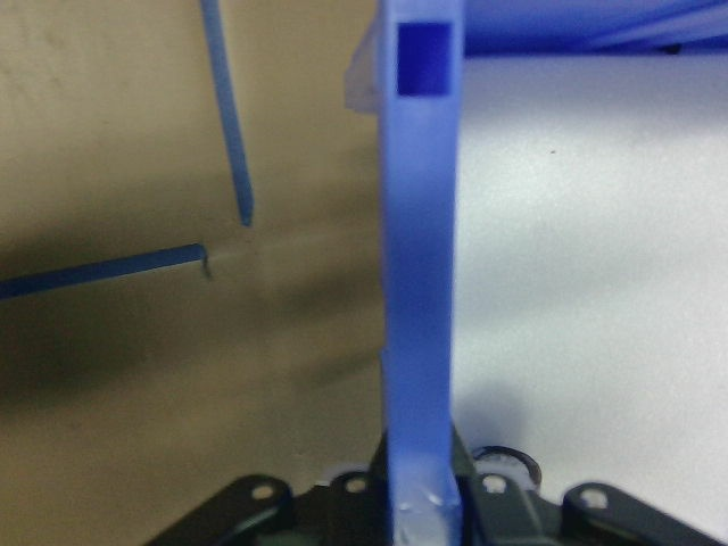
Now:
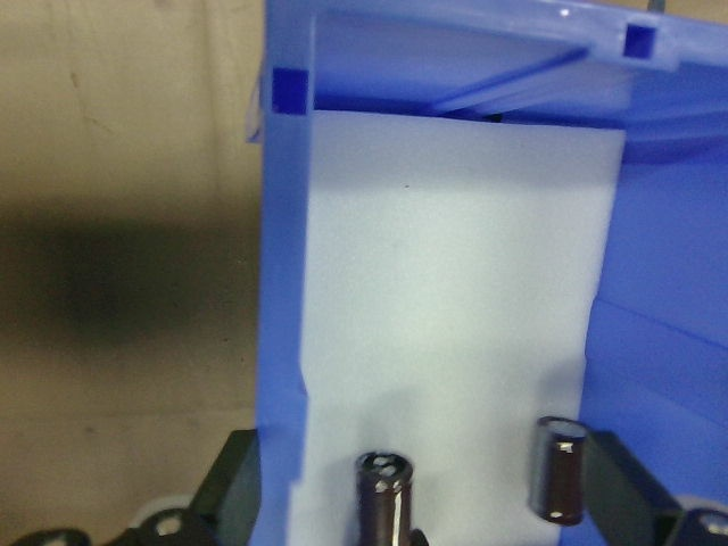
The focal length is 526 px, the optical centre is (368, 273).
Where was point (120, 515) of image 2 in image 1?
out of view
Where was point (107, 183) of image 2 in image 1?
[194, 420]
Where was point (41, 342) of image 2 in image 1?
out of view
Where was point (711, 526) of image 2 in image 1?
on the gripper
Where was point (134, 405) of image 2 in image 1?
out of view
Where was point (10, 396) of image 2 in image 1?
out of view
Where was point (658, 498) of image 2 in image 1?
on the gripper
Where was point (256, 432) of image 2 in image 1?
on the gripper
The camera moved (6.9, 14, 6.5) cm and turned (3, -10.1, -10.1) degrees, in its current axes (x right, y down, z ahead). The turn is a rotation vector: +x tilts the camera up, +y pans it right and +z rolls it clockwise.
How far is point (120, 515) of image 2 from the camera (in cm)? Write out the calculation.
Same point in image 1: out of view, so can't triangulate
Depth by eye ≈ 30.7 cm
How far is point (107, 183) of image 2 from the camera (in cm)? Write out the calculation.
Same point in image 1: (194, 420)
Lens distortion: small
Without the rotation = (194, 420) rotated by (-3, 10.1, 10.1) degrees = (266, 419)
Parallax in y = 419 − 183 = 236 px
Pixels from centre = 419 − 273 = 146 px
Depth = (focal length × move down − pixels from centre × move ahead) / parallax = (526 × 14 − 146 × 6.5) / 236 = (7364 − 949) / 236 = 6415 / 236 = 27.2 cm
